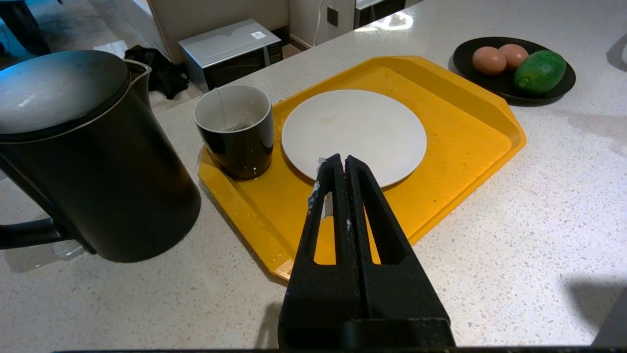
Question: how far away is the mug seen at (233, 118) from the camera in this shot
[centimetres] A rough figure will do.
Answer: Depth: 42cm.

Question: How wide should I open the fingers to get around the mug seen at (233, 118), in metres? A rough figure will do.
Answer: roughly 0.09m

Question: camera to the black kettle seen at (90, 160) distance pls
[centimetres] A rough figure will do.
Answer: I'd estimate 25cm.

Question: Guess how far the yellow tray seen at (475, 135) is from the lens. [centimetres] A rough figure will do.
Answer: Depth: 48cm.

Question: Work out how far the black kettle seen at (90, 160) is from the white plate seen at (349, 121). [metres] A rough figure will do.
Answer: 0.34m or so.

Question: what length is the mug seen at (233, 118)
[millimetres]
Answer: It measures roughly 120mm.

